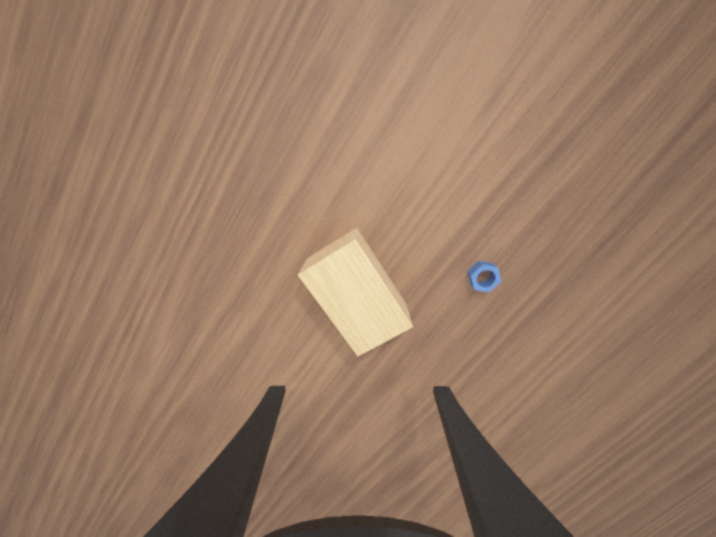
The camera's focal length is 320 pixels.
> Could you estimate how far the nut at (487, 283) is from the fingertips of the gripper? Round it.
8 cm.
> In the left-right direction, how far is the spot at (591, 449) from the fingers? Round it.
Right: 14 cm.
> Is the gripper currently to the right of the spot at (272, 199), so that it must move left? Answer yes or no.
Yes.
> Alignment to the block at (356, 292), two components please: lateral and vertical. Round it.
Left: 0 cm; up: 4 cm.
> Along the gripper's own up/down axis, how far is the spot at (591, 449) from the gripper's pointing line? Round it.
Down: 7 cm.
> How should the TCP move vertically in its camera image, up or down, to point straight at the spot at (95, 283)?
Up.
